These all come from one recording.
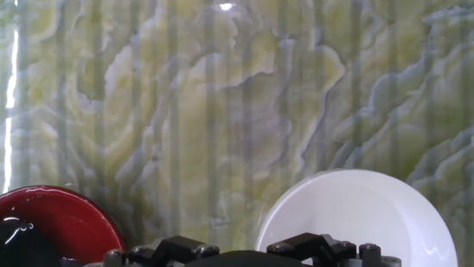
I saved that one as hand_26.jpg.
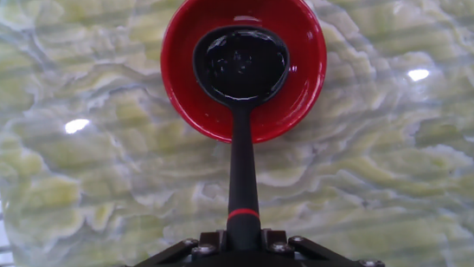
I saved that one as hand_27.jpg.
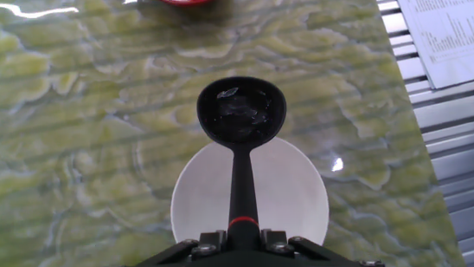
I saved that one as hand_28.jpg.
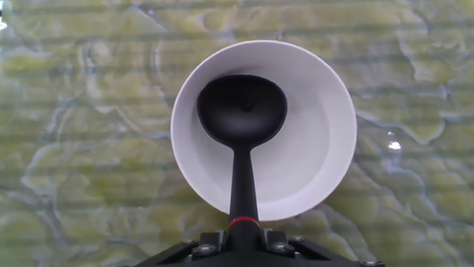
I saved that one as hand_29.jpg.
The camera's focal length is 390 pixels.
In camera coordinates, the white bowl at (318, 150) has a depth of 42.9 cm.
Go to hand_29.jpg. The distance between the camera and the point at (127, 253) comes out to 44.9 cm.
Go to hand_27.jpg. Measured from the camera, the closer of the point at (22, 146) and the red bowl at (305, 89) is the red bowl at (305, 89).
